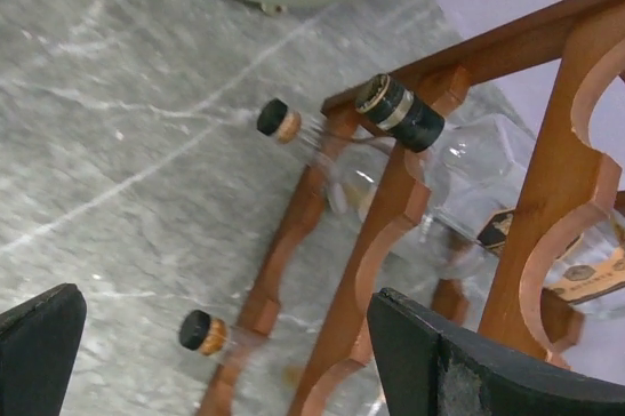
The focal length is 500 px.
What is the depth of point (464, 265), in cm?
47.2
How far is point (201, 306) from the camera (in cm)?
40.8
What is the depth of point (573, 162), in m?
0.231
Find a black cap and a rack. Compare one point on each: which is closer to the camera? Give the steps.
Black cap: at (193, 332), depth ≈ 34.4 cm
Rack: at (597, 31), depth ≈ 25.6 cm
Depths: 25.6 < 34.4
Closer to the camera: rack
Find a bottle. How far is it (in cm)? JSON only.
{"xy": [607, 278], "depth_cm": 35.4}
